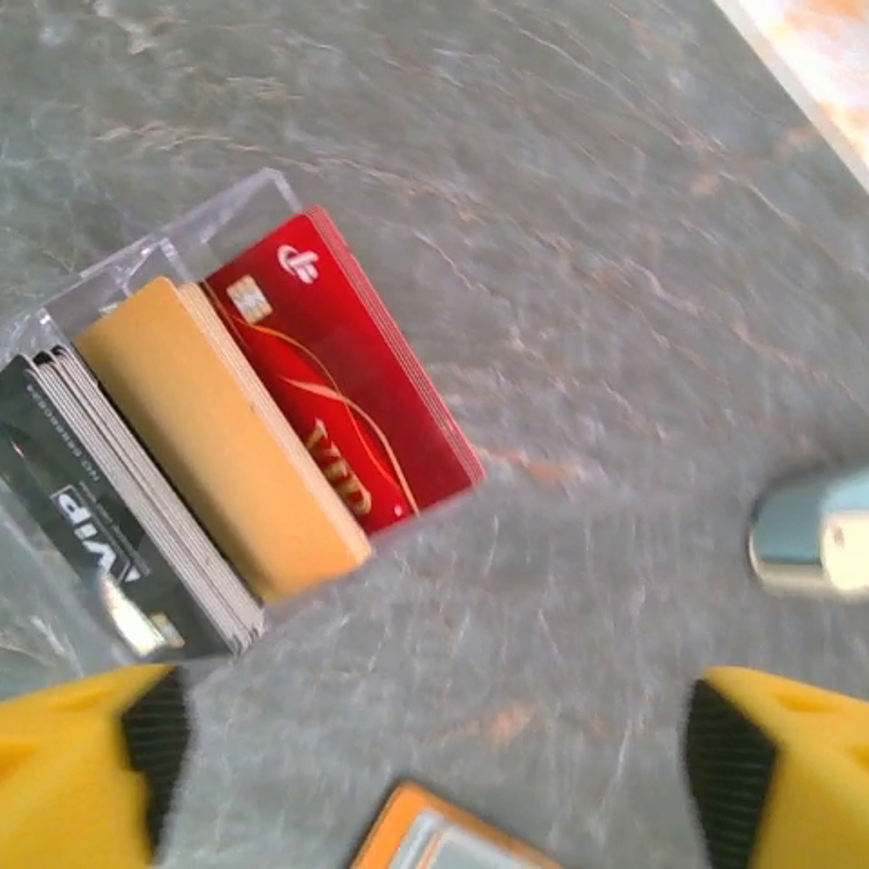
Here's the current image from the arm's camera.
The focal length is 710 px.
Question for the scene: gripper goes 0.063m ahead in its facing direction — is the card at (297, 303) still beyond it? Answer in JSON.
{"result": true}
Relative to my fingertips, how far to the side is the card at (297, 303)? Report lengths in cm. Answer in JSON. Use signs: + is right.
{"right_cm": -3.7}
